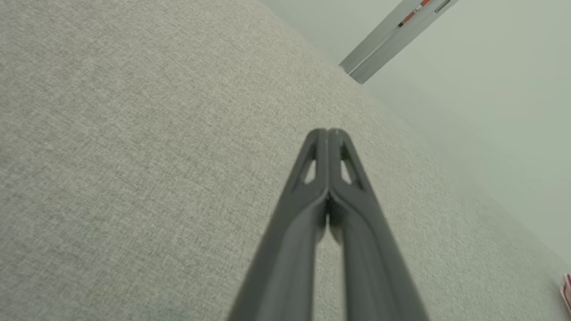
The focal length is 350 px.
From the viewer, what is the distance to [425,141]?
1.593 feet

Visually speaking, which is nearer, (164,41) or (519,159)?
(164,41)

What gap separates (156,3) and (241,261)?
0.216m

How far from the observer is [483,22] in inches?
25.11

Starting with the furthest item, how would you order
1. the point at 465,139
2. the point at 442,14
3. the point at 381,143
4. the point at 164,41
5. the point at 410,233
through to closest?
the point at 465,139, the point at 442,14, the point at 381,143, the point at 410,233, the point at 164,41

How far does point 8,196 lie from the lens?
0.159 metres

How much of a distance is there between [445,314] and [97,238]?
0.260 meters

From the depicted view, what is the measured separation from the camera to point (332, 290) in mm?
232

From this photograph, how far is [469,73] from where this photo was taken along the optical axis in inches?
28.08

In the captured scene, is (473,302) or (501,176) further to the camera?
(501,176)

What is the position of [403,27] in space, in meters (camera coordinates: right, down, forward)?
(0.248, -0.279, 0.683)

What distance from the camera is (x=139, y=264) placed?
0.176 meters

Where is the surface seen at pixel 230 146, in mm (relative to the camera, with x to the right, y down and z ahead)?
(-37, -10, 242)

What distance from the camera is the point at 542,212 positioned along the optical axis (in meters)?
0.918

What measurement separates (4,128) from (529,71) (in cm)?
85.1

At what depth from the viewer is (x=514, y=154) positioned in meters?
0.818

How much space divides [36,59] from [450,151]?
0.865 m

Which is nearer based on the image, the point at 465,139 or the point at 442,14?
the point at 442,14

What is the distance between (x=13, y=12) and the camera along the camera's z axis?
20.0 centimetres

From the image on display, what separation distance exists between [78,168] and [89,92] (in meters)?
0.049

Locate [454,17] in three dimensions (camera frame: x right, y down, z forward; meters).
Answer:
(0.345, -0.289, 0.645)

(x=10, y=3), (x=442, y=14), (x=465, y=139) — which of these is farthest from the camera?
(x=465, y=139)

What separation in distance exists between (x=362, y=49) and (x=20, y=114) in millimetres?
673
